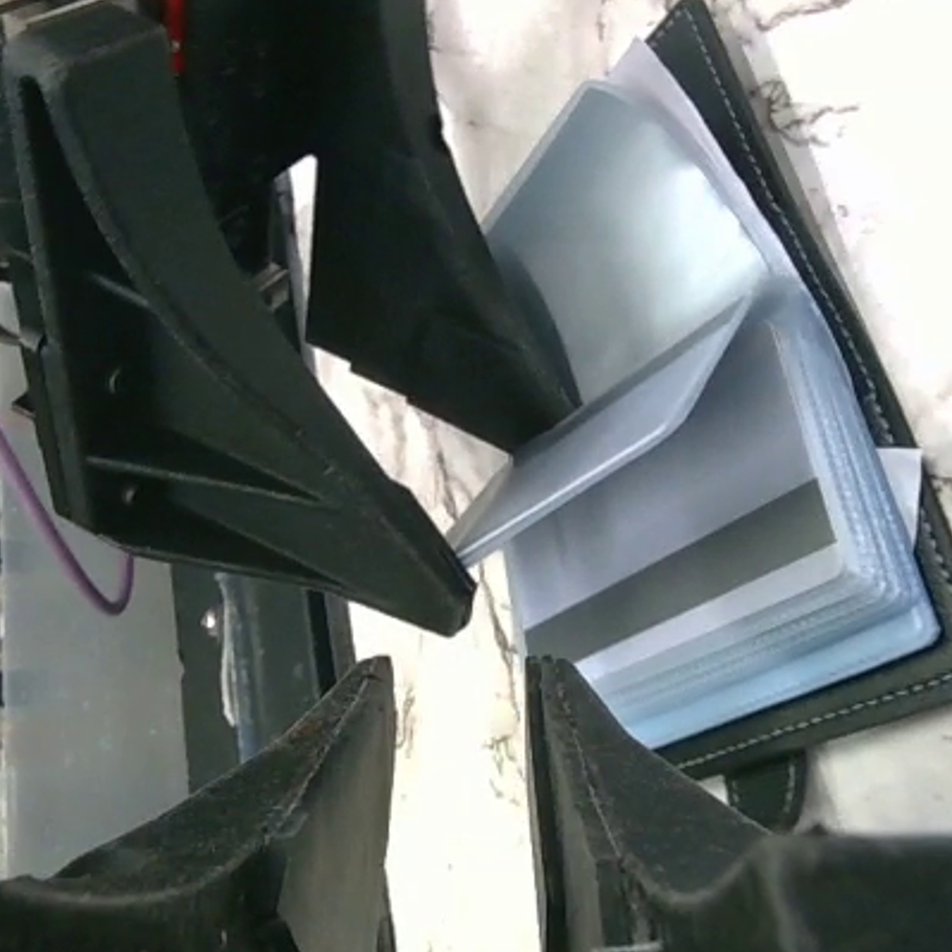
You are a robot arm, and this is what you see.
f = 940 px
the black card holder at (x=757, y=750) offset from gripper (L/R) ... right: 56 millimeters
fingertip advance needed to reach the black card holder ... 7 millimeters
